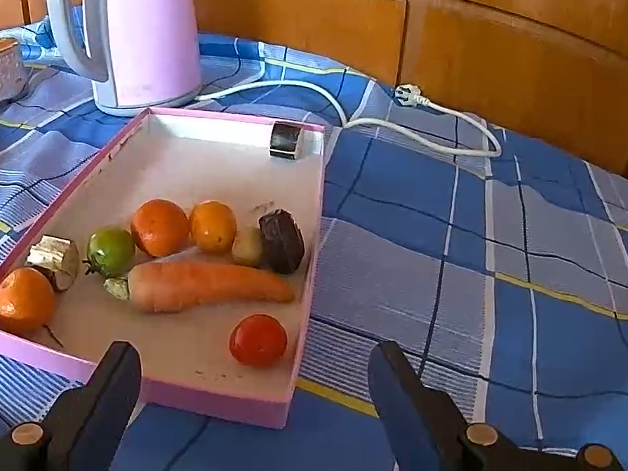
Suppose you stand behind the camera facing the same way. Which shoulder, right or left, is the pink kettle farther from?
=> right
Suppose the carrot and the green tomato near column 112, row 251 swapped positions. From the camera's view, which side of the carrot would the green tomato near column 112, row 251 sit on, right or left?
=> right
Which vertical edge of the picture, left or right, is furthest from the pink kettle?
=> right
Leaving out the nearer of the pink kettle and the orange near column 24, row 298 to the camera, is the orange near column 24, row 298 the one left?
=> no
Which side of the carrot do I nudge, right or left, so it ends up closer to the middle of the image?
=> left
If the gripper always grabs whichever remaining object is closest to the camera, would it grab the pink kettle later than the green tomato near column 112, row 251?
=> yes
